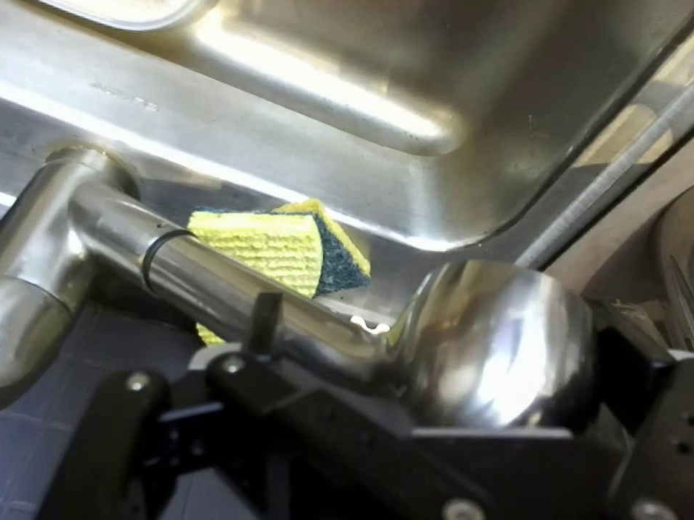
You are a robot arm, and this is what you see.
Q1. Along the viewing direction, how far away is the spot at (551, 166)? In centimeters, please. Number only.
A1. 29.7

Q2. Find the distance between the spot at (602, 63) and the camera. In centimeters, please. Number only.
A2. 28.0

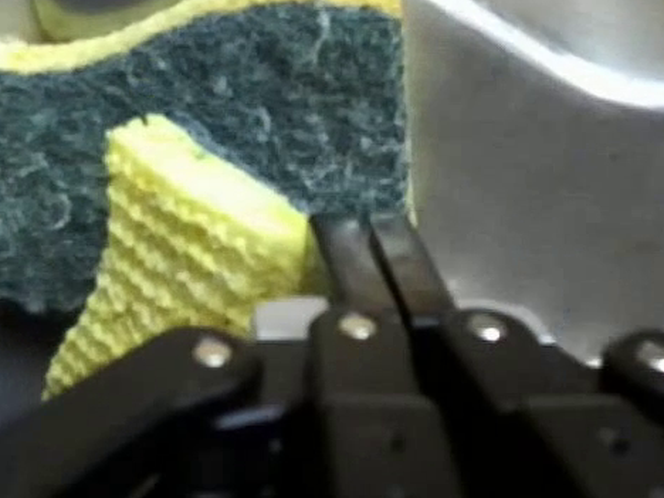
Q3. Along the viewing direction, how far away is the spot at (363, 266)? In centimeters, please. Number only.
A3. 15.0

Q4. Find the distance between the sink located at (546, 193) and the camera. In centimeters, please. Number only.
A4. 25.8

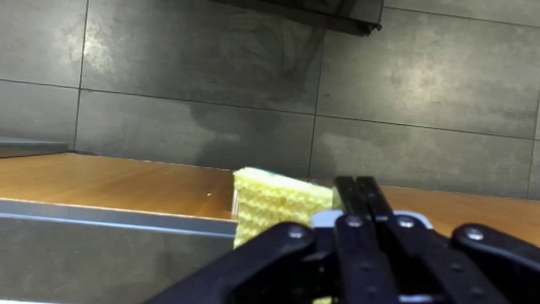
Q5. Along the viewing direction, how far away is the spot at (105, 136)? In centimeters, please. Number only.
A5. 109.7

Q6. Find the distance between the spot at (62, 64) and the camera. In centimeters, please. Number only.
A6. 109.2

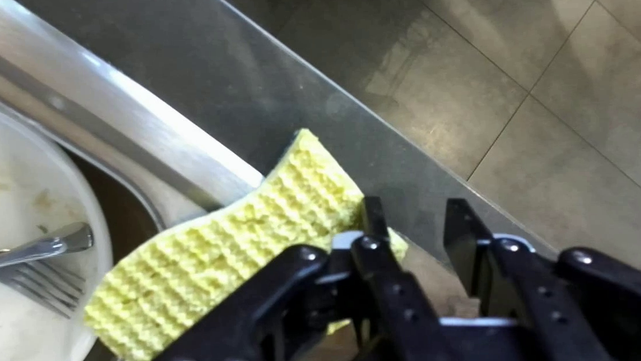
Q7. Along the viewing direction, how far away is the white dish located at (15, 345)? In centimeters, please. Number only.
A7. 29.3

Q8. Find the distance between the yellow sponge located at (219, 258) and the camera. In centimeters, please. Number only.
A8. 16.8

